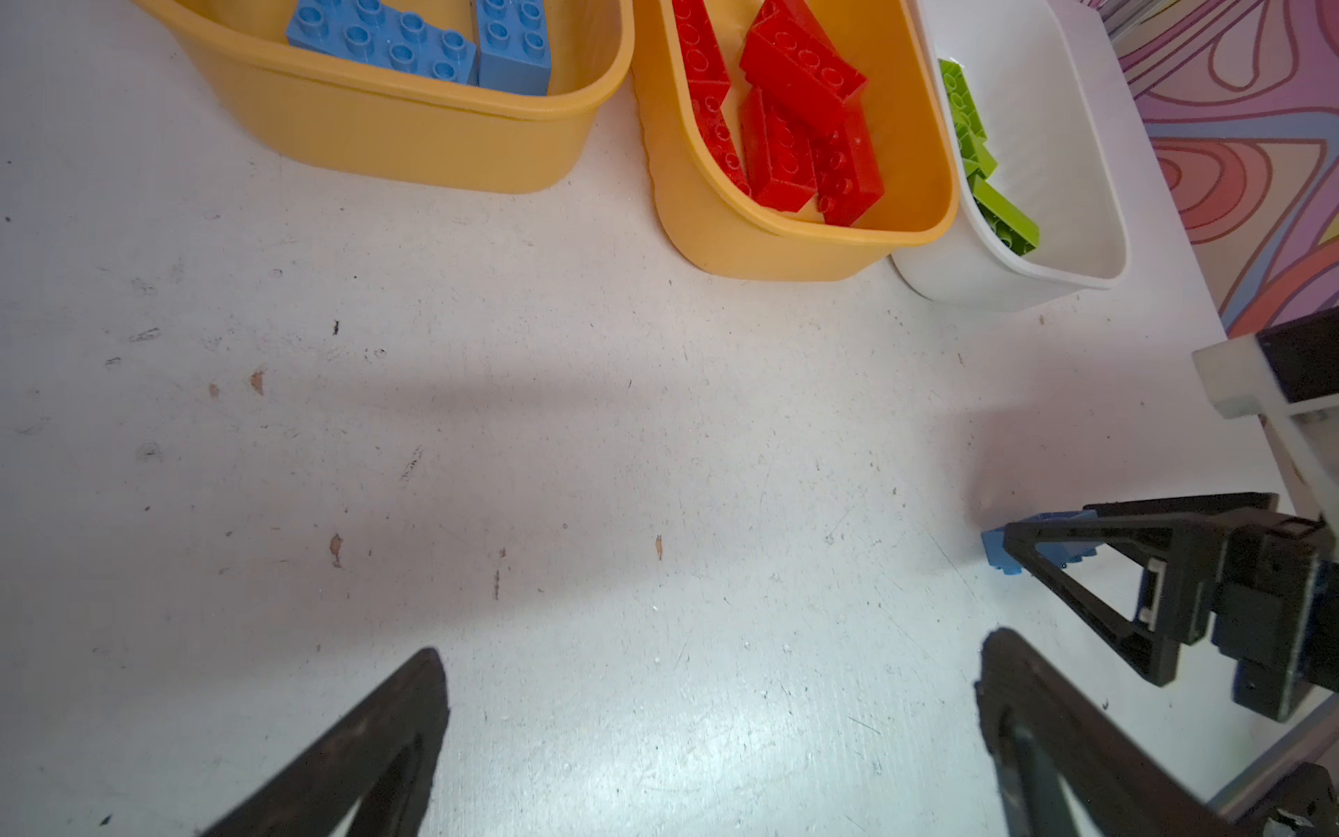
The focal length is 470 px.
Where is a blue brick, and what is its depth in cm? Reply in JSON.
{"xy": [513, 74], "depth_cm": 22.1}
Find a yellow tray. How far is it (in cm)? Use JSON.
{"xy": [341, 114], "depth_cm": 15.9}
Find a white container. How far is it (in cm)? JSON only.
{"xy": [1006, 39], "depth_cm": 37.4}
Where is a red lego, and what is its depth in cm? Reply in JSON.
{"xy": [774, 134], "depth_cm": 26.4}
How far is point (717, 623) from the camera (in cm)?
21.4
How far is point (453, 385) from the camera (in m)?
0.194
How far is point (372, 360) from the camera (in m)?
0.185
